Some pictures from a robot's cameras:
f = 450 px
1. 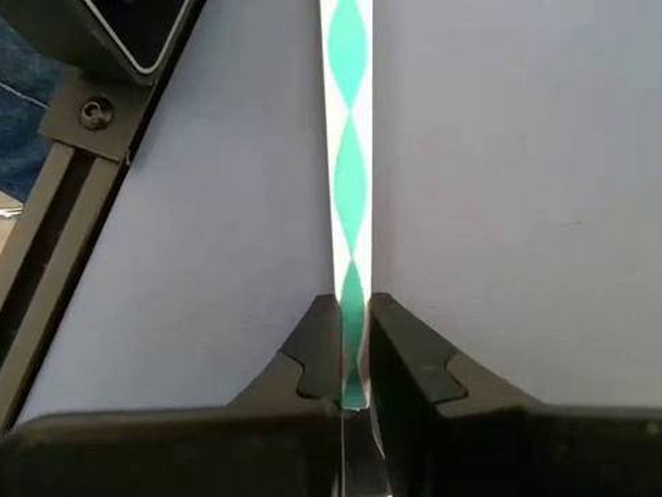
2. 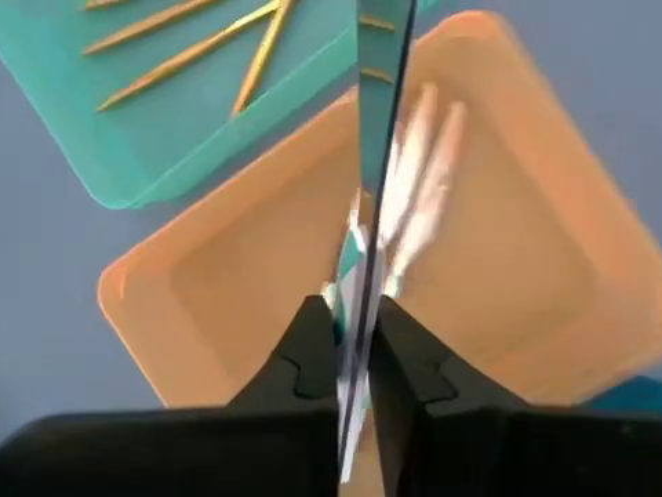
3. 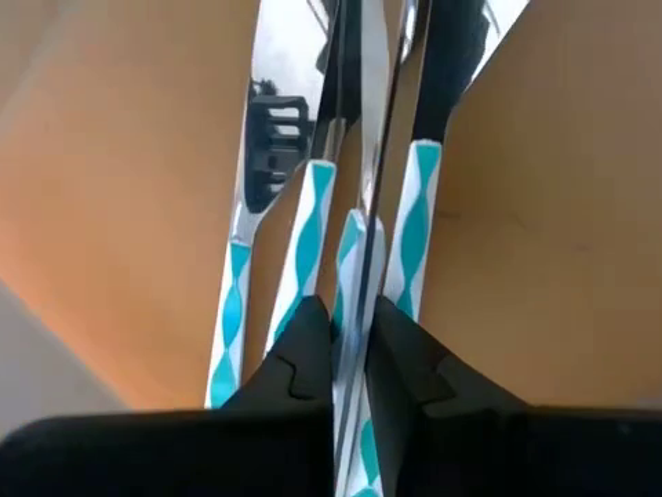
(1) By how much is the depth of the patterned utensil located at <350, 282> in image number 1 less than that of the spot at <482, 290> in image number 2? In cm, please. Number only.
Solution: 17.7
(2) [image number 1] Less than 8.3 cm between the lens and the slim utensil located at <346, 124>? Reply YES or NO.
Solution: NO
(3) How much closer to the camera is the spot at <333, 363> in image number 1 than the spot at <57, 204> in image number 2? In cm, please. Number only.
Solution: 25.1
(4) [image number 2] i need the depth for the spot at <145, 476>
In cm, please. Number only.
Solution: 3.6
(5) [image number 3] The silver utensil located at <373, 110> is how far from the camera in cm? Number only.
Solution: 10.4
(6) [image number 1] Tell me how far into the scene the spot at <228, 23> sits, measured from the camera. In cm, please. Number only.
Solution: 12.7
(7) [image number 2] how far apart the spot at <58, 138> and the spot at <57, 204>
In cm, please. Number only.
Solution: 9.1
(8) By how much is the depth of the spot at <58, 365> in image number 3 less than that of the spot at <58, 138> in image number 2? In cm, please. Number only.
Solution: 7.0
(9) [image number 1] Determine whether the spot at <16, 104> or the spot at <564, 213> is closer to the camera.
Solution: spot at <564, 213>
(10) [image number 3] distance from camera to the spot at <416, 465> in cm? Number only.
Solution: 6.4
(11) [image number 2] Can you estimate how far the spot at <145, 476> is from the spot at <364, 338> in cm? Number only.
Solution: 5.8
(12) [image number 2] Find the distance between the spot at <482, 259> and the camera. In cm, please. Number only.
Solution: 29.1
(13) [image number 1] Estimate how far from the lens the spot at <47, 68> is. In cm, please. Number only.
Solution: 28.7
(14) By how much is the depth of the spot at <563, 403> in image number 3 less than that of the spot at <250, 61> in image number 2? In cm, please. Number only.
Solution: 17.3
